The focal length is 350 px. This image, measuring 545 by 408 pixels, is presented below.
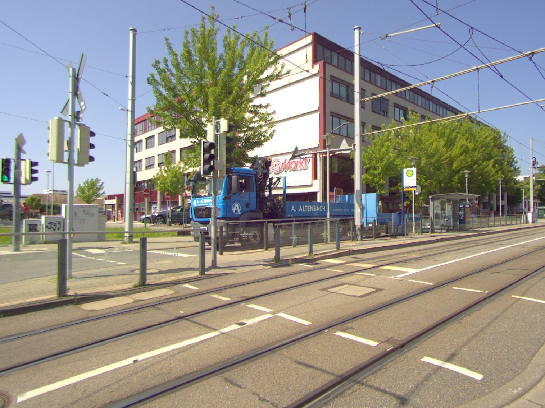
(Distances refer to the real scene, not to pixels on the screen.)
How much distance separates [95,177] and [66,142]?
141 ft

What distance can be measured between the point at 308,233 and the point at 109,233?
36.8 ft

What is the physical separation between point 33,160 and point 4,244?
128 inches

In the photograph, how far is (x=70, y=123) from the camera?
7.45 meters

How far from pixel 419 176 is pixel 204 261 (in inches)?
1118

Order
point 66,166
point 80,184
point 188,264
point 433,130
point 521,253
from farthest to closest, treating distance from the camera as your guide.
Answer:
point 80,184
point 433,130
point 521,253
point 188,264
point 66,166

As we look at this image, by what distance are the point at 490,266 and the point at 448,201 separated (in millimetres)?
18546

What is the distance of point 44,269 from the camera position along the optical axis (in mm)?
8052

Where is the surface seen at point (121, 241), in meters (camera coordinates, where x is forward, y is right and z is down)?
(14.49, -6.24, 1.51)

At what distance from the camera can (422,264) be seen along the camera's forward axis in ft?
30.5

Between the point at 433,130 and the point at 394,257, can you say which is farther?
the point at 433,130

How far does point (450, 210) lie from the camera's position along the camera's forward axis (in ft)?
83.8

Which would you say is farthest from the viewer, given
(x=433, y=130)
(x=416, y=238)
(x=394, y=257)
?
(x=433, y=130)

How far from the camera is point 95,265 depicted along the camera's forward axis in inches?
336

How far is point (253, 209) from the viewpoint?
13.5 meters

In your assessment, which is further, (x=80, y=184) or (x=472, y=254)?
(x=80, y=184)

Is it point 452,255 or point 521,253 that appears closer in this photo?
point 452,255

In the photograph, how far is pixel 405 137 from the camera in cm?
3107

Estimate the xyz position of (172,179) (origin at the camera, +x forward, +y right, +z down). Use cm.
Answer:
(2871, -815, -192)

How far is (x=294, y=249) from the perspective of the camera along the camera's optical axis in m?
11.4

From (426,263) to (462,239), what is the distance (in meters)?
8.99

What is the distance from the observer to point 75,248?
494 inches

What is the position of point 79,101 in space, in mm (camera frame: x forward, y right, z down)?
(7255, -3997, -2029)
